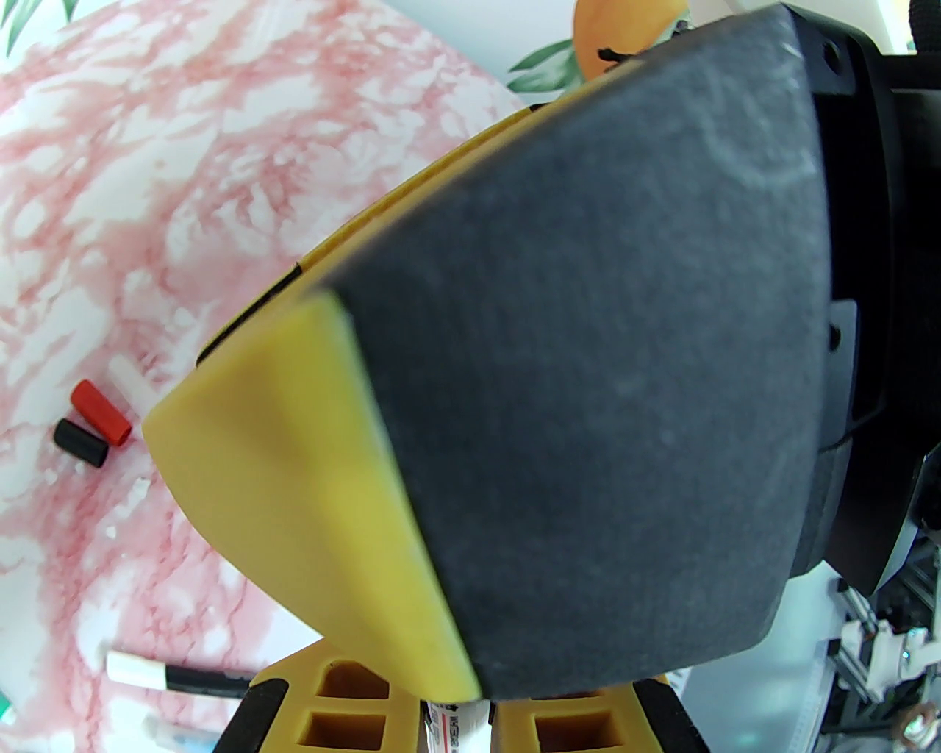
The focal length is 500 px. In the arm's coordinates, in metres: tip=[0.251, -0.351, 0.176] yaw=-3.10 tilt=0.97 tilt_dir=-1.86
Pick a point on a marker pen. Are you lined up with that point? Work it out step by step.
Marker pen: pixel (126, 668)
Where the gripper would land if it went straight down: (430, 608)
Error right in the image ≈ -0.086 m
Error up in the image ≈ -0.052 m
Image right, in the arm's axes = (cos(yaw), sin(yaw)) = (cos(-3.10), sin(-3.10)) = (-0.999, -0.042)
Image up, in the arm's axes = (-sin(yaw), cos(yaw)) = (0.042, -0.999)
Move = error right * image right + error up * image up = -0.086 * (-0.999, -0.042) + (-0.052) * (0.042, -0.999) = (0.084, 0.056) m
Goal = tip + move = (0.251, -0.351) + (0.084, 0.056) = (0.335, -0.295) m
Length of the move = sqrt(0.084^2 + 0.056^2) = 0.101 m
Lined up (within 0.02 m)? 0.101 >= 0.02, so no
